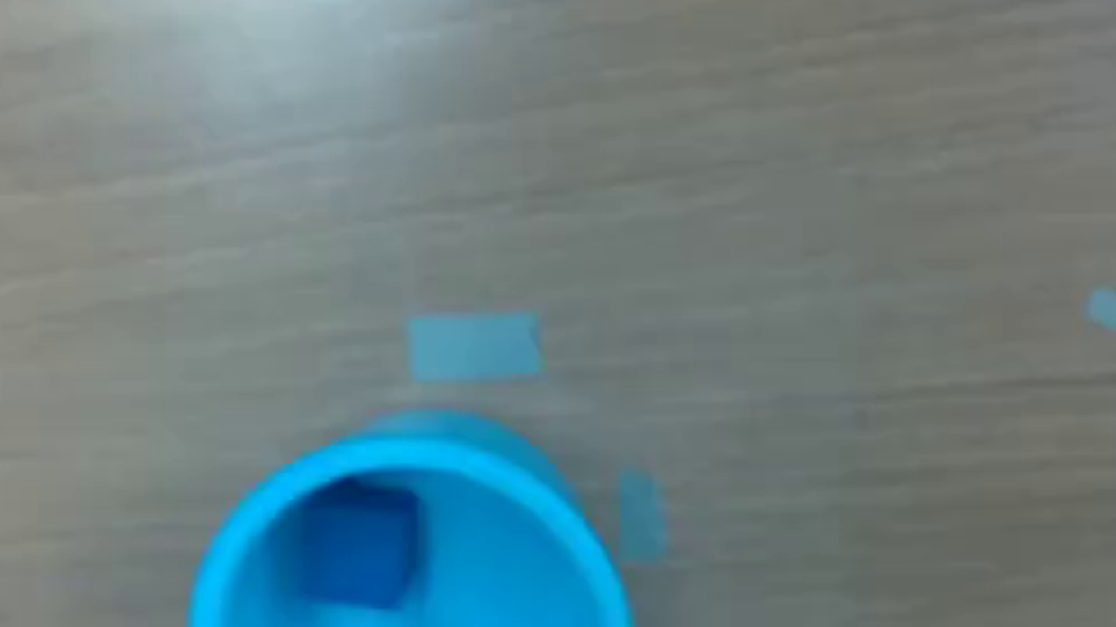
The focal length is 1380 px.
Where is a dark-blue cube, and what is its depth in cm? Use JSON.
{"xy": [360, 528], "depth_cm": 34.7}
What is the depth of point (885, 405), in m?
0.353
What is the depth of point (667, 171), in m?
0.344
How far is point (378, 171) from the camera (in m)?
0.352
